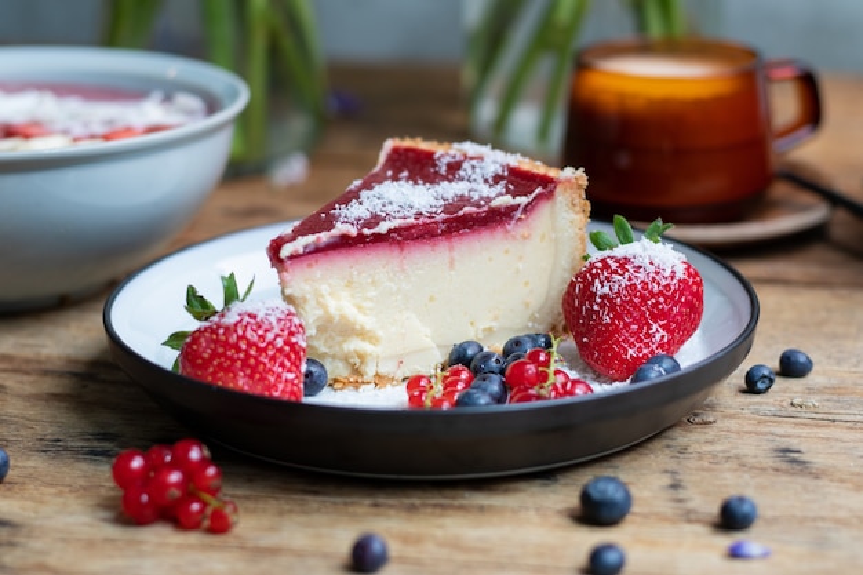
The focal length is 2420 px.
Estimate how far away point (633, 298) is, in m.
0.75
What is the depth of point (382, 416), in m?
0.69
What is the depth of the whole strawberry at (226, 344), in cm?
70.9
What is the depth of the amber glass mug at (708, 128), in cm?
89.8
